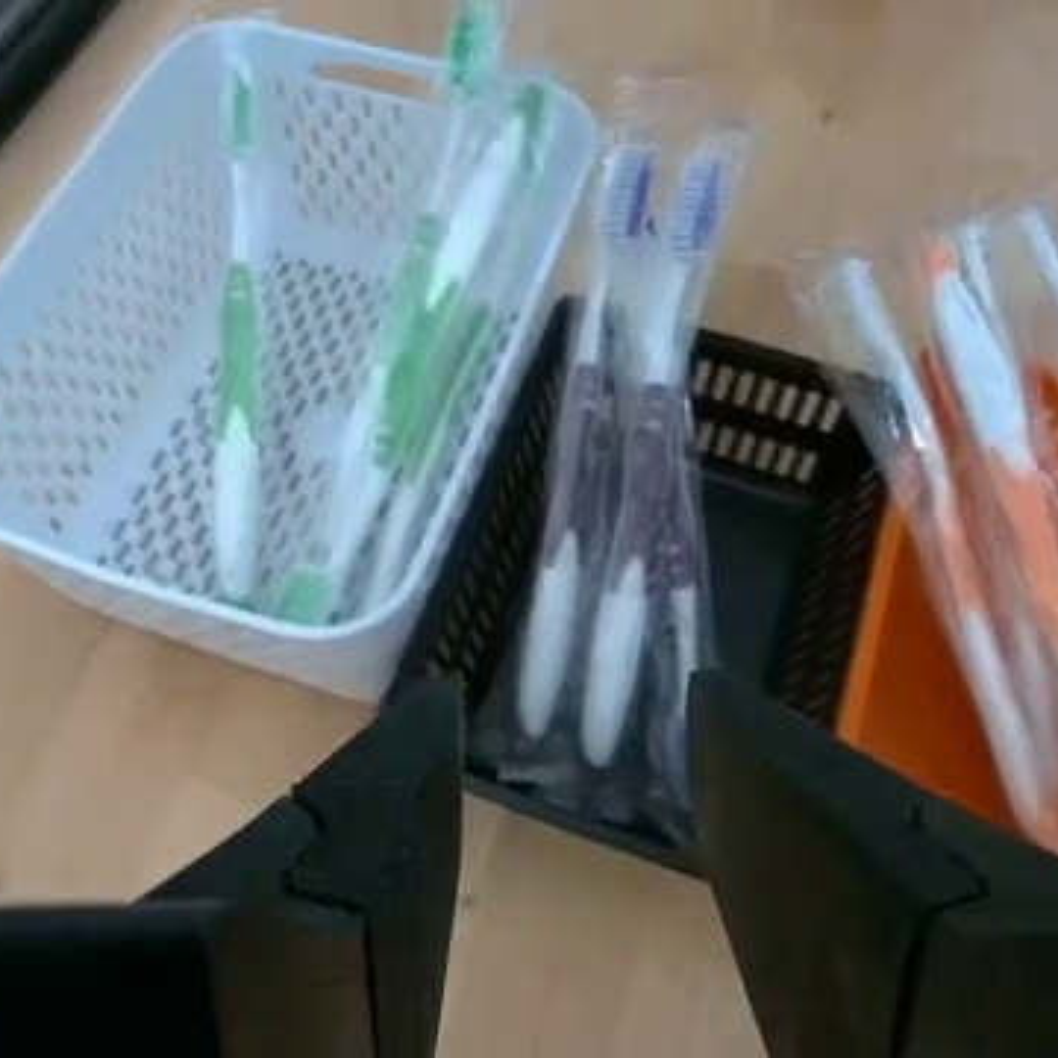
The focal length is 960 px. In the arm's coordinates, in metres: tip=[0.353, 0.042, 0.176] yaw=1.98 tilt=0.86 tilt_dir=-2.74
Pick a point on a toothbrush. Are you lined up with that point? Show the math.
Toothbrush: pixel (580, 451)
Where the gripper would land if it went straight down: (518, 920)
Gap right in the image ~ 0.018 m
Gap up in the image ~ 0.117 m
Image right, in the arm's axes = (cos(yaw), sin(yaw)) = (cos(1.98), sin(1.98)) = (-0.398, 0.917)
Image up, in the arm's axes = (-sin(yaw), cos(yaw)) = (-0.917, -0.398)
Move = gap right * image right + gap up * image up = 0.018 * (-0.398, 0.917) + 0.117 * (-0.917, -0.398) = (-0.114, -0.030) m
New position = tip + move = (0.353, 0.042) + (-0.114, -0.030) = (0.239, 0.012) m
Distance to move = sqrt((-0.114)**2 + (-0.030)**2) = 0.118 m
Lined up (within 0.02 m)? 0.118 >= 0.02, so no
